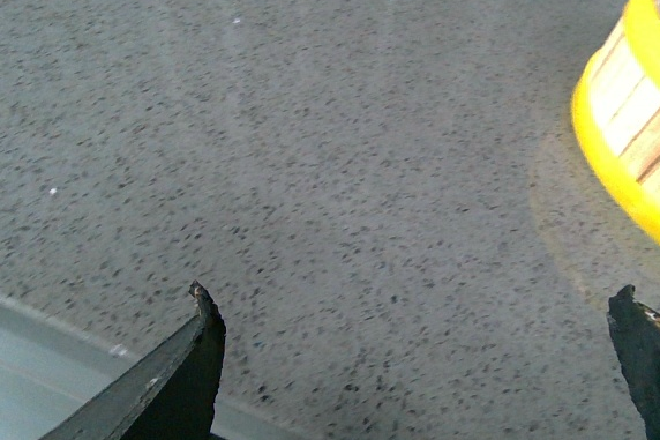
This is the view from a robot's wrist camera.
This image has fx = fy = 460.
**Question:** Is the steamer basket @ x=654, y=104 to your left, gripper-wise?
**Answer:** no

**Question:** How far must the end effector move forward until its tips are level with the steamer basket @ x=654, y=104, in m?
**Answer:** Around 0.121 m to go.

